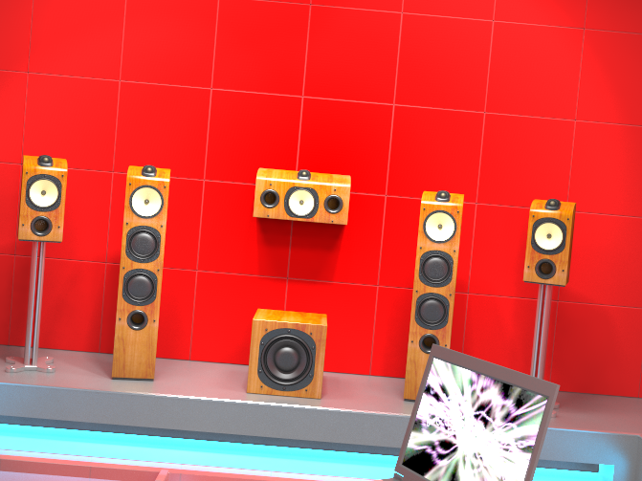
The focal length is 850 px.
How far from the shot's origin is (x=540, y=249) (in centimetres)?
413

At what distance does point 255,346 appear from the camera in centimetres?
408

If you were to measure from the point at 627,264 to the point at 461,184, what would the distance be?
102 centimetres

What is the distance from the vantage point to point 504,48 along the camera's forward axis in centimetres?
460

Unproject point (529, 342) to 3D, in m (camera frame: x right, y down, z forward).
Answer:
(1.15, 0.57, 4.70)

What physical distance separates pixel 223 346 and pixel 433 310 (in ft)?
4.08

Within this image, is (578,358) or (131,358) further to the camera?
(578,358)

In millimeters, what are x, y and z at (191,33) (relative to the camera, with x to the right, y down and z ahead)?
(-702, -1123, 4590)

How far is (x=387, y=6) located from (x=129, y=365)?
232 centimetres

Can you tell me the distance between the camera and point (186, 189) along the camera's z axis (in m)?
4.64

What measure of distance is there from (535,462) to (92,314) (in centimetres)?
366

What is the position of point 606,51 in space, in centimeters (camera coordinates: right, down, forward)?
(156, -104, 460)

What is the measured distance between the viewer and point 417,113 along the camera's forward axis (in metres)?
4.62

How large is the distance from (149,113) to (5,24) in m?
0.91

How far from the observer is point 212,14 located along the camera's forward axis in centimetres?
458

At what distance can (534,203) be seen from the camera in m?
4.19

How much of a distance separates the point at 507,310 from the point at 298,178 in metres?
1.38

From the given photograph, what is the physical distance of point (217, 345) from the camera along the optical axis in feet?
15.4

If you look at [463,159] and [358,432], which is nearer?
[358,432]

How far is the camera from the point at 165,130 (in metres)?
4.62

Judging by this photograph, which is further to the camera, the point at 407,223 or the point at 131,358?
the point at 407,223
